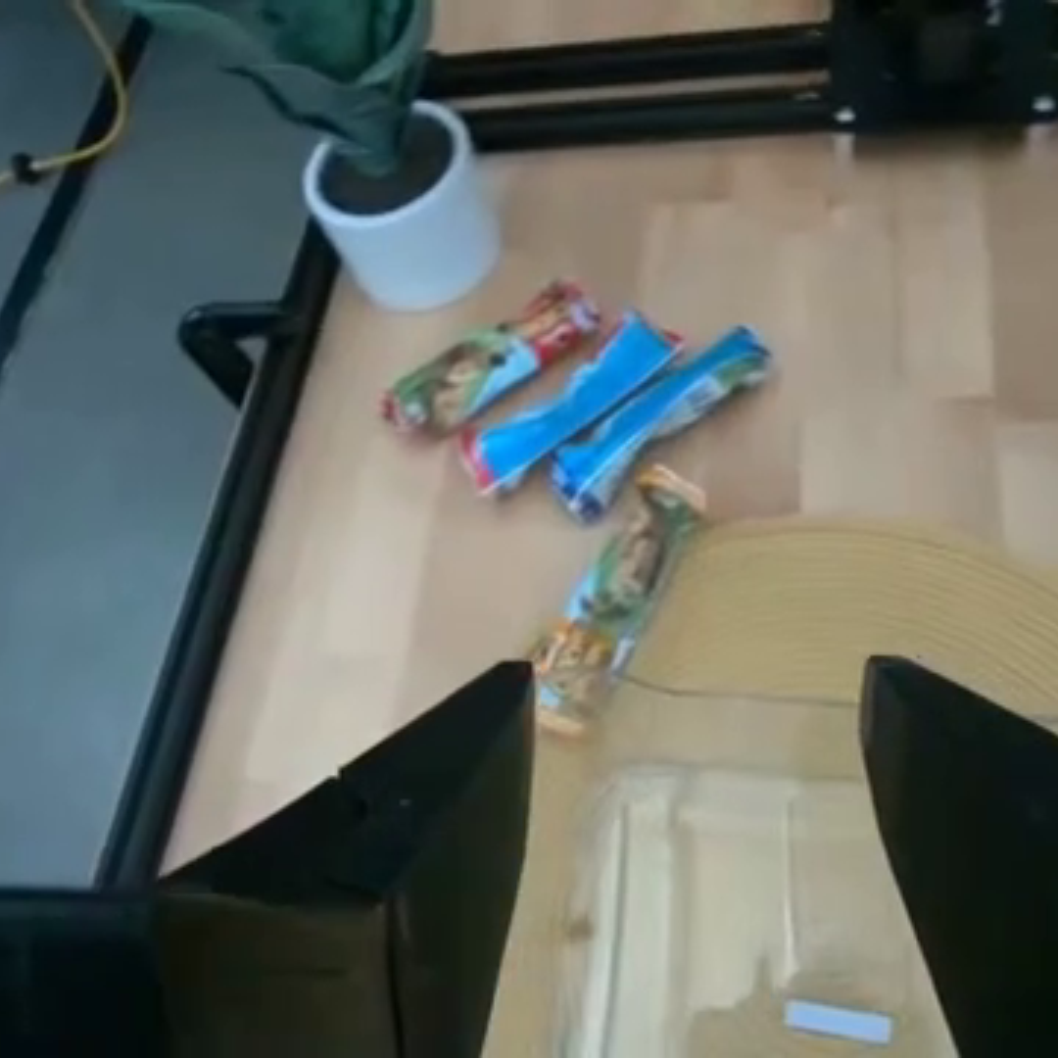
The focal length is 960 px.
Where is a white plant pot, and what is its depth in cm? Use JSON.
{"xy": [421, 251], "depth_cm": 53.4}
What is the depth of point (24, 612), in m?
1.655
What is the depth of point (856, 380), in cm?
49.7
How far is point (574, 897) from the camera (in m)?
0.407
